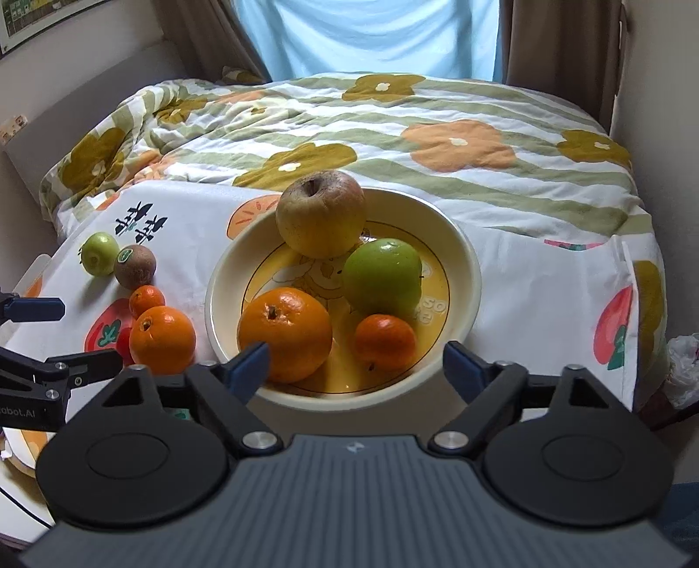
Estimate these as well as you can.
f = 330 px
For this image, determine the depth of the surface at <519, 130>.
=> 73.9 cm
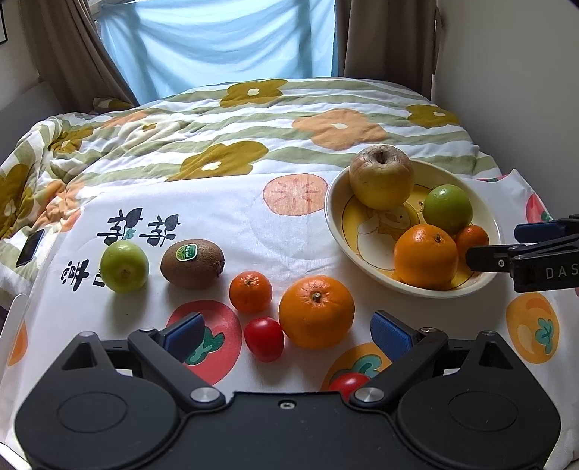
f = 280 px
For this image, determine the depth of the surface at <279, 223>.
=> 30.6 cm
